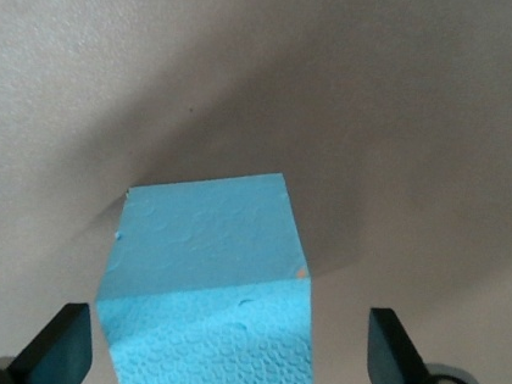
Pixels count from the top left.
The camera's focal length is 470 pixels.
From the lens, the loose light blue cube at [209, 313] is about 13.0 centimetres away.
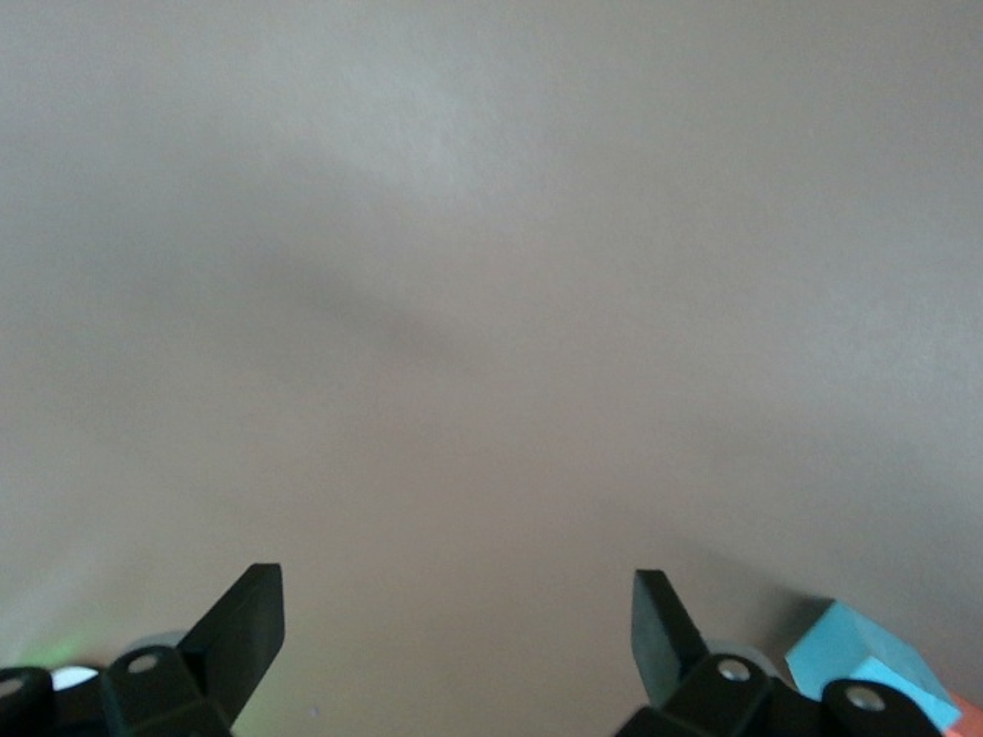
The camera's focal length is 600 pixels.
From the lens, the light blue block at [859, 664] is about 36.4 centimetres away.
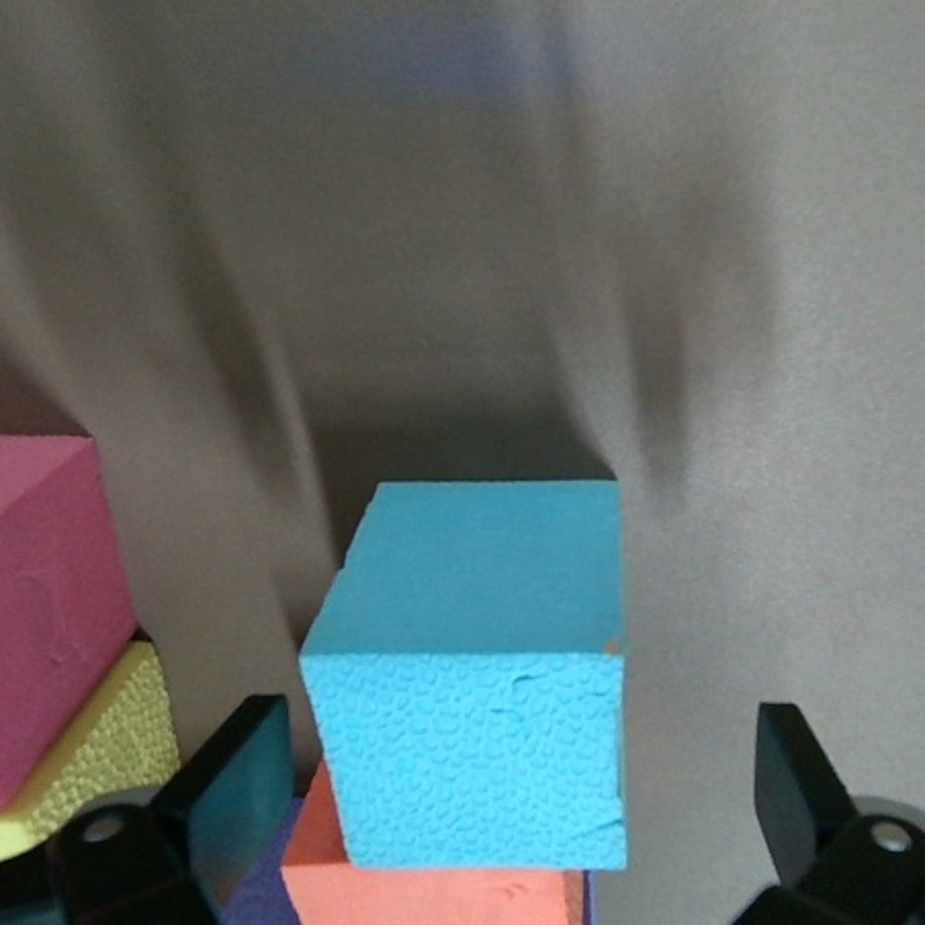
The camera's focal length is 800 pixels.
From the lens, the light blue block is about 13.8 centimetres away.
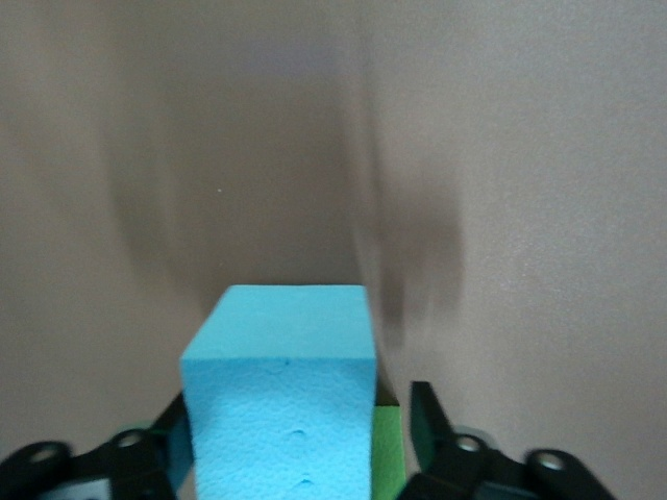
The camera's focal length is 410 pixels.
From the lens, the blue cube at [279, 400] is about 12.3 centimetres away.
